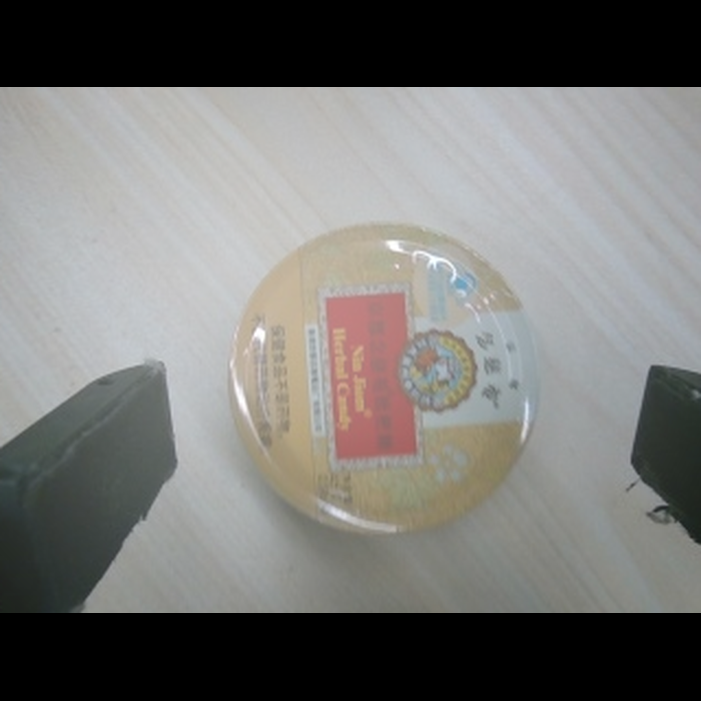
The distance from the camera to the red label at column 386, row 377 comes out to 4 inches.
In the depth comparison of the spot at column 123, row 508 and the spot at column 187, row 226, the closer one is the spot at column 123, row 508.
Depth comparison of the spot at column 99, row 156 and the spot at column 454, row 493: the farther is the spot at column 99, row 156.
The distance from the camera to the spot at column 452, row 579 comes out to 5 inches.
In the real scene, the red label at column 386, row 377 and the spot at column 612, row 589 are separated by 3 inches, point to point.
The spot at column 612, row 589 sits 5 inches from the camera.
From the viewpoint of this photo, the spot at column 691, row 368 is 5 inches away.
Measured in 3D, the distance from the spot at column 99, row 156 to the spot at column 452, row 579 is 6 inches.
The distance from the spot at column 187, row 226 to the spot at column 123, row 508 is 3 inches.
